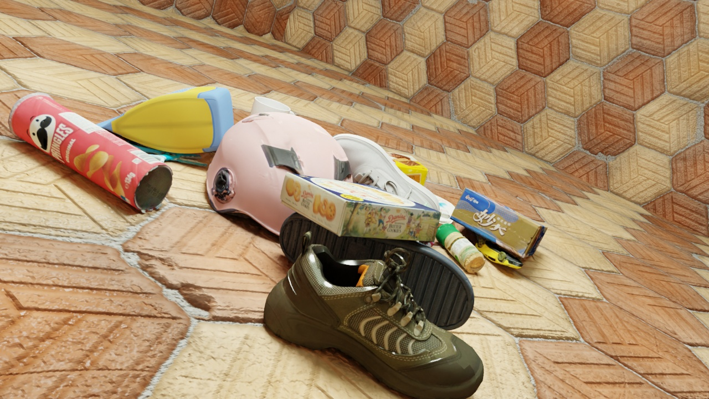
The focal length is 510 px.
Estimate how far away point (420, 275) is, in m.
0.621
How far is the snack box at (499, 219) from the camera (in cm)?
101.7
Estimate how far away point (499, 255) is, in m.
0.931
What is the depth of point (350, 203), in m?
0.605
